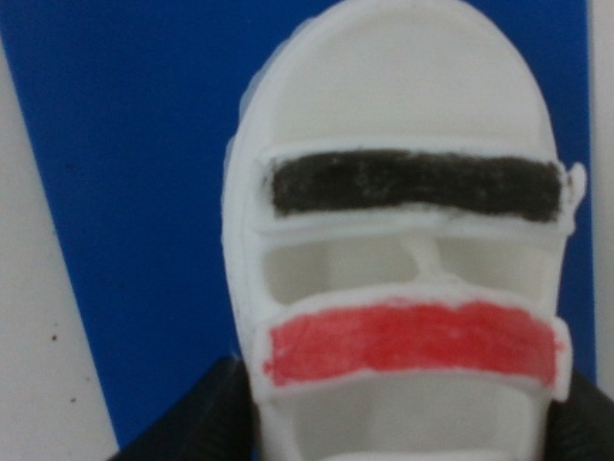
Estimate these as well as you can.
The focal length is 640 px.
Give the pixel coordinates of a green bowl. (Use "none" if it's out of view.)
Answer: none
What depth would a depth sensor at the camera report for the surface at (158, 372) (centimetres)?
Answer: 15.1
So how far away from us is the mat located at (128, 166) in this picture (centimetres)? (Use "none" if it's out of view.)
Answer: 14.0
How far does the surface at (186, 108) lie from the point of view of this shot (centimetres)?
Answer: 13.7
